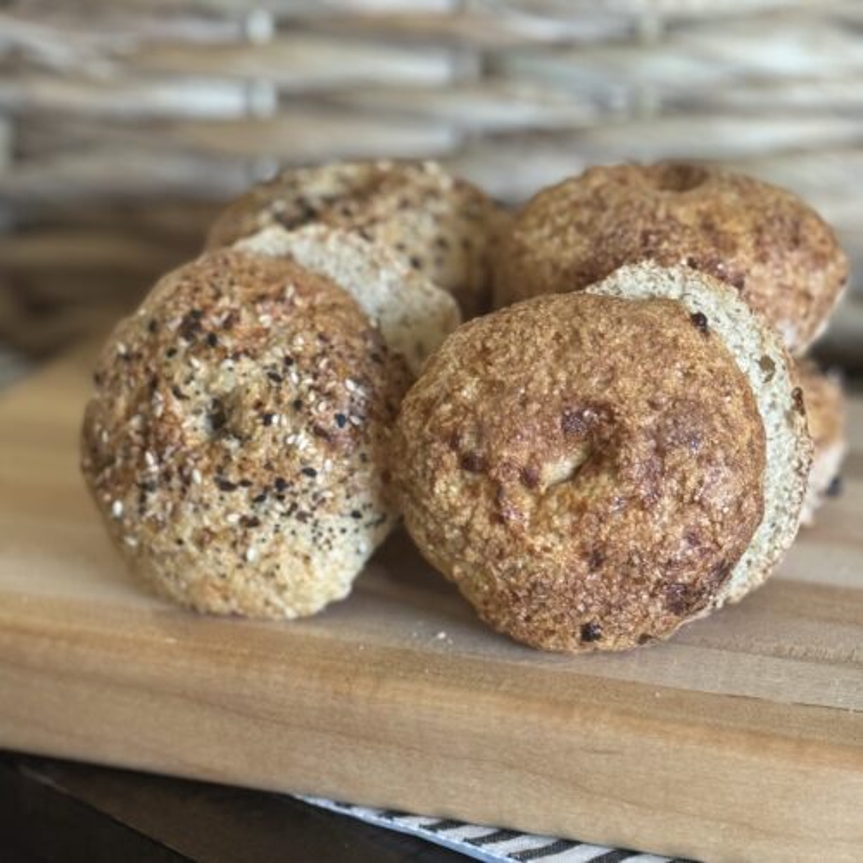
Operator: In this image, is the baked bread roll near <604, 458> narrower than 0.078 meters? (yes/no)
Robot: No.
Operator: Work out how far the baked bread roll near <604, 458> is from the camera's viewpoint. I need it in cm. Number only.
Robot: 50.1
